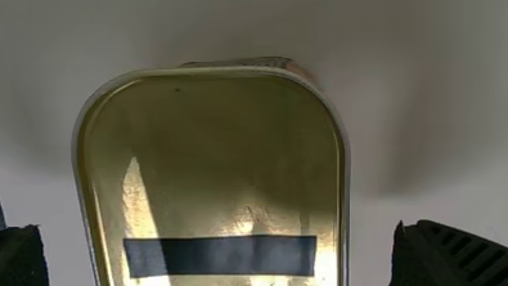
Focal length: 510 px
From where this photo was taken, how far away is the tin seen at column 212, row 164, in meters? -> 0.105
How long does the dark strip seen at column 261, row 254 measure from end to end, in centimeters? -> 4.2
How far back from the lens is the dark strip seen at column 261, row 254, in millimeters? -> 112
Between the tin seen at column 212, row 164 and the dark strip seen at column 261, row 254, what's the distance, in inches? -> 0.9
